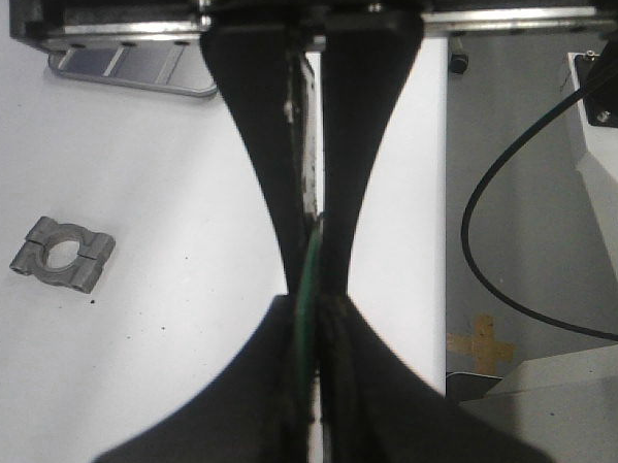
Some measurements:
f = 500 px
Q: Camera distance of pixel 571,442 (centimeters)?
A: 59.3 cm
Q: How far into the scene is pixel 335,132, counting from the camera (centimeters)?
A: 11.3 cm
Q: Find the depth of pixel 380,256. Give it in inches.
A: 13.2 in
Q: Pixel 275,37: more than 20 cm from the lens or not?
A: no
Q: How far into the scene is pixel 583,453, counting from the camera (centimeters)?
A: 57.3 cm
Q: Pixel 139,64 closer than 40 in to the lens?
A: yes
